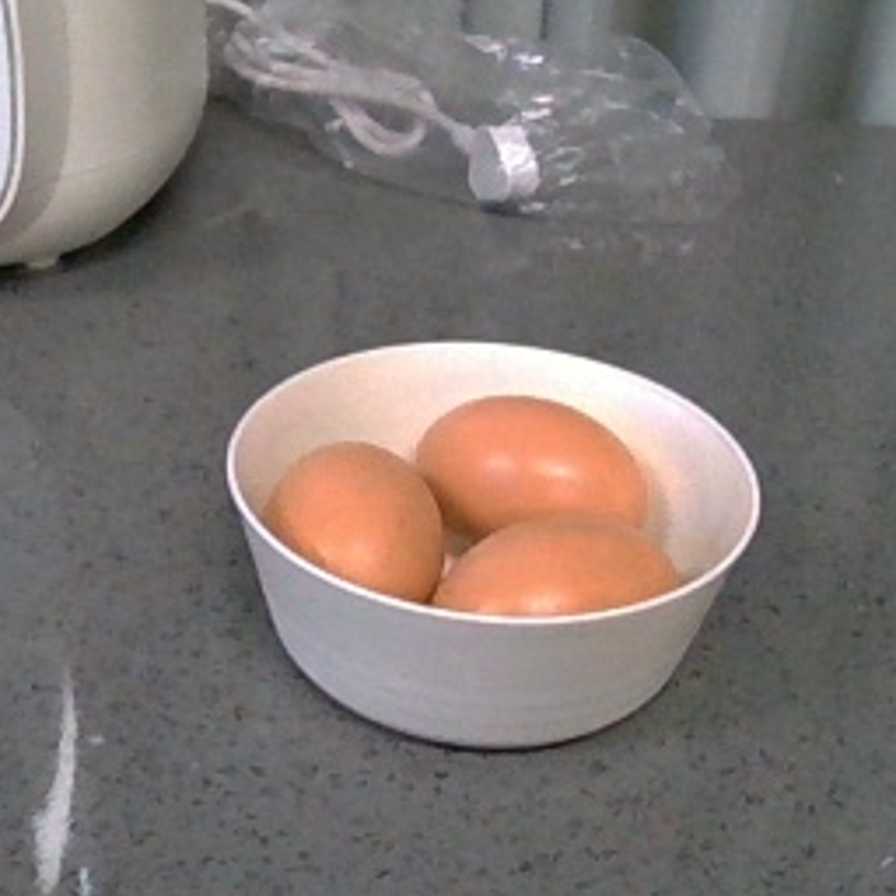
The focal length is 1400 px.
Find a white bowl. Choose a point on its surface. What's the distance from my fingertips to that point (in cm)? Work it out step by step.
Where the fingertips would meet: pixel (396, 771), depth ≈ 10.0 cm
White bowl: pixel (488, 684), depth ≈ 27.8 cm
Forward = object depth − fingertip depth = 27.8 − 10.0 = 17.8 cm
Right of the fingertips ≈ 3.2 cm
Down from the fingertips ≈ 2.3 cm
Straight-line distance = √(forward² + right² + down²) = √(17.8² + 3.2² + 2.3²) = 18.2 cm
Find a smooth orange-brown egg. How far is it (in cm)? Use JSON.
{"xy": [505, 460], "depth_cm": 33.3}
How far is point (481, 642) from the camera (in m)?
0.27
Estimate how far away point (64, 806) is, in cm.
28.6
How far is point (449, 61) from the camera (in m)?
0.59
